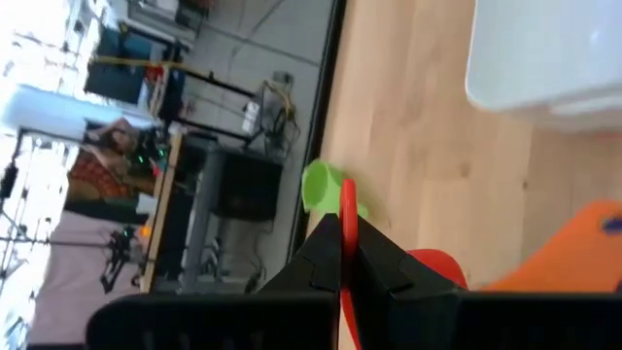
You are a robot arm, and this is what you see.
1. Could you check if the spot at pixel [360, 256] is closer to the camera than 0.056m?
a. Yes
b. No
b
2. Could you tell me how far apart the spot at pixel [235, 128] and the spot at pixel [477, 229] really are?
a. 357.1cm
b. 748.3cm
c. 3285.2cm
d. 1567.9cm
a
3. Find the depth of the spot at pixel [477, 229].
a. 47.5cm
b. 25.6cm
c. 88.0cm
b
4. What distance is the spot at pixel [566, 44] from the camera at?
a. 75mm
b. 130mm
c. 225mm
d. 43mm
c
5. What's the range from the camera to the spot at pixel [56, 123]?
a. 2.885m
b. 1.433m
a
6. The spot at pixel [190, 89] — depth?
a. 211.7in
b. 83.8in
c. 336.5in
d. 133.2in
d
